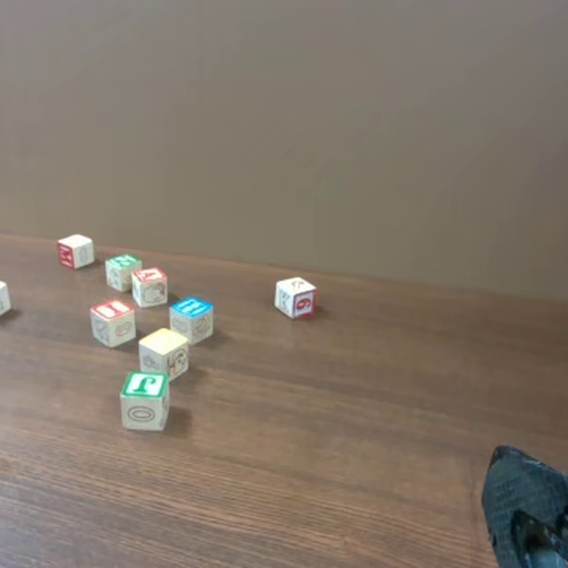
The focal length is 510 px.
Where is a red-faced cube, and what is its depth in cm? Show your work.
Position in the image: (294, 291)
Edge pixels: (275, 298), (316, 298)
Span in the image = 316 - 275 = 41 px
Actual span ~ 4.2 cm
Depth = focal length * actual span / span in the image = 510 * 4.2 / 41 = 52.2 cm
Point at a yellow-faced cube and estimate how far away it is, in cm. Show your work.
Position in the image: (164, 346)
Edge pixels: (139, 352), (186, 355)
Span in the image = sqrt((186 - 139)**2 + (355 - 352)**2) = 47 px
Actual span ~ 3.8 cm
Depth = focal length * actual span / span in the image = 510 * 3.8 / 47 = 41.2 cm
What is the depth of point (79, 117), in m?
0.623
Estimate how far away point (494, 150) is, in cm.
52.9
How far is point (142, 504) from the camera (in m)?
0.308
